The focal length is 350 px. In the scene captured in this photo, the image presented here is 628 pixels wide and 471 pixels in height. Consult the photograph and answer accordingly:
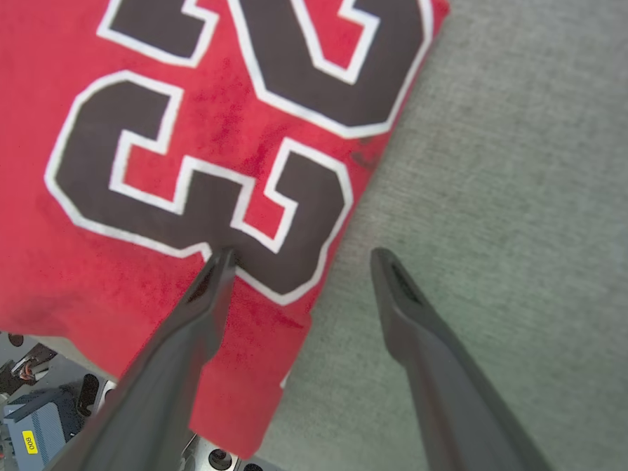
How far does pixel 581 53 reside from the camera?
9.3 cm

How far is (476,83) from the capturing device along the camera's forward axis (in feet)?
0.323

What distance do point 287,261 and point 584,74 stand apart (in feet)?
0.313

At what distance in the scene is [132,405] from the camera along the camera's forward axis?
0.059 meters

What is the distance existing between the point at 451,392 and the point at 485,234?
0.055 meters

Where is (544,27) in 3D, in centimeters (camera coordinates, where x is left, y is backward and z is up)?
(-6.3, -9.4, 5.6)

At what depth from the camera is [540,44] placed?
9.4 centimetres

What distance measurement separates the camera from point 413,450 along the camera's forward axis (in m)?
0.125

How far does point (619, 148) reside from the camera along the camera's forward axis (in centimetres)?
9.4

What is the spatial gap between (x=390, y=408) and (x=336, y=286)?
49 mm

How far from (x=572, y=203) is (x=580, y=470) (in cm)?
9.0

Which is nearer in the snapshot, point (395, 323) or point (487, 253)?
point (395, 323)

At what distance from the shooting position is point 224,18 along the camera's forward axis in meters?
0.088

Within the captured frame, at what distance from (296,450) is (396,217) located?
102 mm

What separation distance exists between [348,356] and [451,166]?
7.2 cm

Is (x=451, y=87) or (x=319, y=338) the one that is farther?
(x=319, y=338)

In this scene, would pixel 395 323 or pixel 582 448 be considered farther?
pixel 582 448

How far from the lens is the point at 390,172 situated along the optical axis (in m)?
0.107

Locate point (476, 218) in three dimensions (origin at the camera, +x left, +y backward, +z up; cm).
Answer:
(-4.8, -10.5, 0.5)

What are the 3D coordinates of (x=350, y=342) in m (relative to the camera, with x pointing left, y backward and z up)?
(-0.013, -0.121, -0.037)

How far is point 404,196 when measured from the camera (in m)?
0.108
